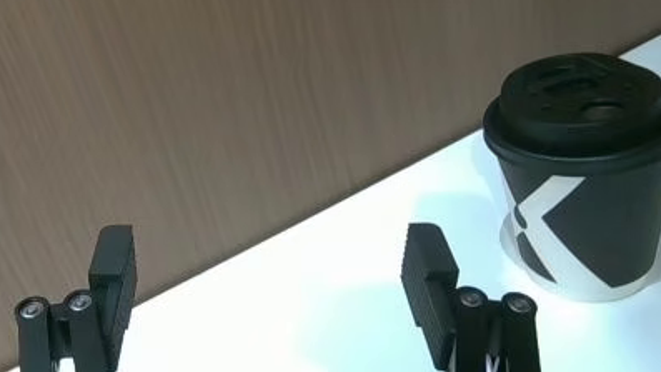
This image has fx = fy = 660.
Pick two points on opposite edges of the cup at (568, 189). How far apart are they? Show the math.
Real size ≈ 12.2 cm
Opposite edges: (541, 284), (607, 55)
Size in the image = √((607 - 541)² + (284 - 55)²) = 238 px
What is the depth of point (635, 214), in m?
0.300
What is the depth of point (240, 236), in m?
0.450
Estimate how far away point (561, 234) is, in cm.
31.3
